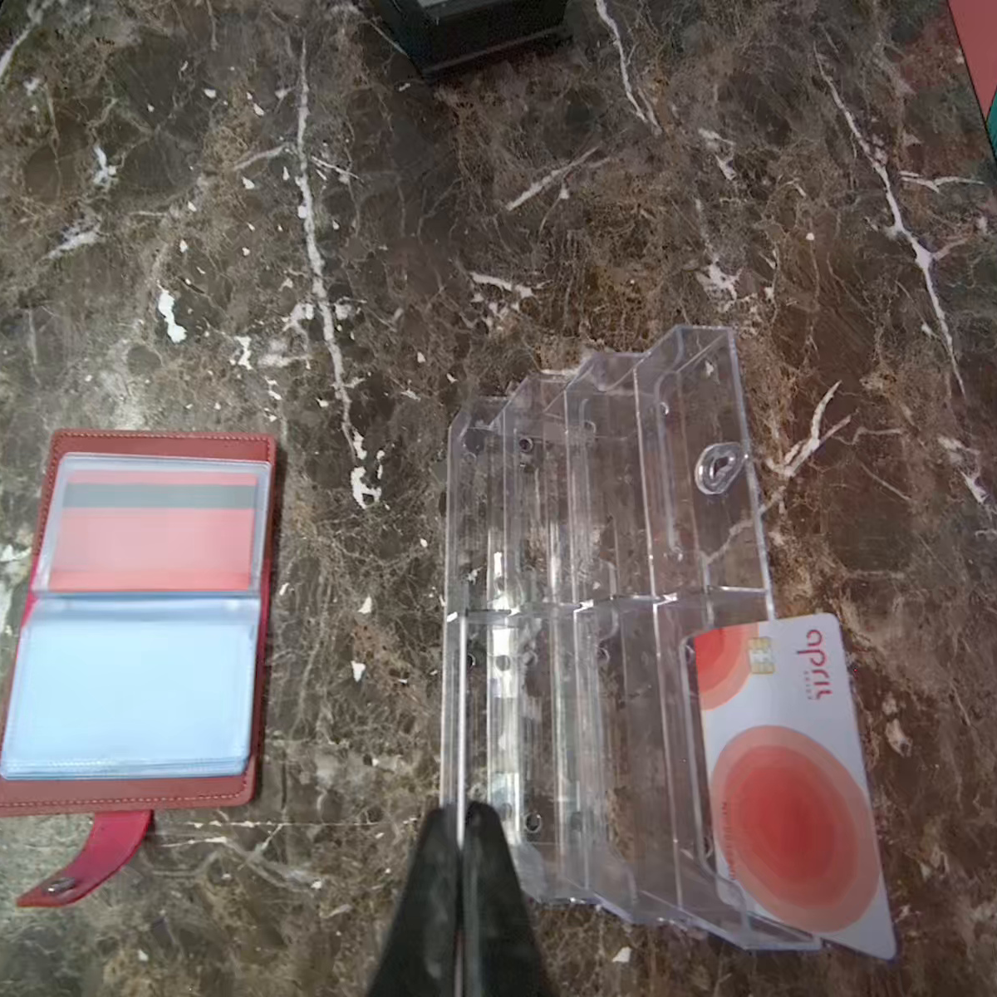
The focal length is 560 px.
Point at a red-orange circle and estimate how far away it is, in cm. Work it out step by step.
Position in the image: (795, 832)
Edges: (740, 880), (851, 777)
Size in pixels = √((851 - 740)² + (880 - 777)²) = 151 px
True size ≈ 4.8 cm
Distance from the camera = focal length × true size / size in pixels = 560 × 4.8 / 151 = 17.8 cm
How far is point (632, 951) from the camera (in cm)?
24.4
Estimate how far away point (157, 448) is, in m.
0.271
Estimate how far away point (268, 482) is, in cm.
27.1
